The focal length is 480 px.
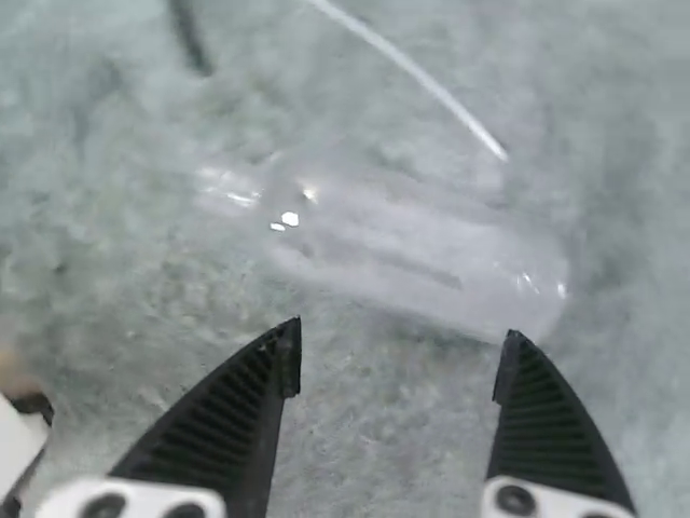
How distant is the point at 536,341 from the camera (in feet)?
0.638

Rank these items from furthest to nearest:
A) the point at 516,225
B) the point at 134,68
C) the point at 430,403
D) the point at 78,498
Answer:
the point at 430,403 → the point at 516,225 → the point at 134,68 → the point at 78,498

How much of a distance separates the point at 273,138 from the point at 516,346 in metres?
0.099

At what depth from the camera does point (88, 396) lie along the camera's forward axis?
0.191 meters

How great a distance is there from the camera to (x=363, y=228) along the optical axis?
6.83 inches

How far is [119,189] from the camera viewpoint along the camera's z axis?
6.37 inches

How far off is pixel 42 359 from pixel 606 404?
22.7cm

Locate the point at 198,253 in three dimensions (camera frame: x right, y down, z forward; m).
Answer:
(-0.056, -0.002, 0.172)

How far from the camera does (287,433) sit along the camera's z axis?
0.671ft

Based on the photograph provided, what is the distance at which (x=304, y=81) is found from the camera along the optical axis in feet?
0.506

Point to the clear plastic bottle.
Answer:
(410, 239)

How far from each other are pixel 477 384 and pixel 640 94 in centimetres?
12.2

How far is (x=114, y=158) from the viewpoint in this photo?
0.158m

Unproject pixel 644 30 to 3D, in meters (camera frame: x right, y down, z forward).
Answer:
(0.091, -0.073, 0.154)

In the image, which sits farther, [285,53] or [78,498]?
[285,53]

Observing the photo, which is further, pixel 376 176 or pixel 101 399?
pixel 101 399

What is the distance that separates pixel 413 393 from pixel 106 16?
16.9 centimetres

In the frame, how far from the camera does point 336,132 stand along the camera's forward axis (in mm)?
161
